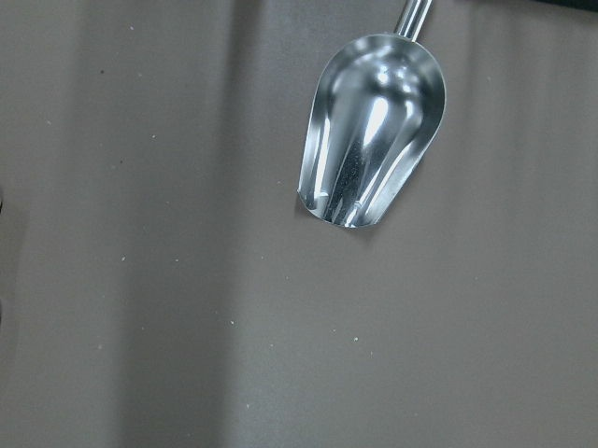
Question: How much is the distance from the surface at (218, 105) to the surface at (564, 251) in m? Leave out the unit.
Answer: 0.317

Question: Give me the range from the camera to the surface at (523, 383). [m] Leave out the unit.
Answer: 0.363

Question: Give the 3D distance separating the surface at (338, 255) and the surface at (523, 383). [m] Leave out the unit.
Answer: 0.190

